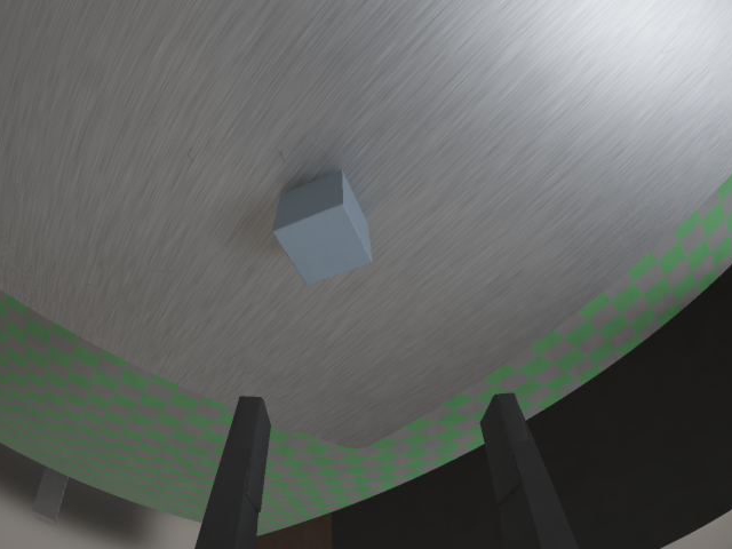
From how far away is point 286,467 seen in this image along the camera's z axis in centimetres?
41.8

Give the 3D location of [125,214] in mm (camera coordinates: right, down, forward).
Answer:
(-138, -35, 196)

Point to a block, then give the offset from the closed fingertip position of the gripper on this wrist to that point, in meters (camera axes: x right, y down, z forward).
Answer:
(323, 228), offset (-0.023, -0.061, 0.062)

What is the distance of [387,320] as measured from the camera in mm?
264

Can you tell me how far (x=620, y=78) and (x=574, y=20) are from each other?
4.3cm

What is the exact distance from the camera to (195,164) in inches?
7.19

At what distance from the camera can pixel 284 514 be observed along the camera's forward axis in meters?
0.551

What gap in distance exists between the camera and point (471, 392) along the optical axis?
1.092ft

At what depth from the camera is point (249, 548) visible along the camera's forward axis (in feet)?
0.259

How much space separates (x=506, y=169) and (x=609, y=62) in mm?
84

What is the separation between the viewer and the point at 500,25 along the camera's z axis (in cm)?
14.8

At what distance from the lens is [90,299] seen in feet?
0.772

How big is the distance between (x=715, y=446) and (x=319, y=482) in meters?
0.508

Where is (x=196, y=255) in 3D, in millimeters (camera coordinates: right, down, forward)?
(-100, -11, 219)

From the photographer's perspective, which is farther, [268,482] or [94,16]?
[268,482]

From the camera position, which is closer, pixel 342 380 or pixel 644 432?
pixel 342 380

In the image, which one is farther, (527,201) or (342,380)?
(342,380)

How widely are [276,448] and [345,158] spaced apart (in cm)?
32.2
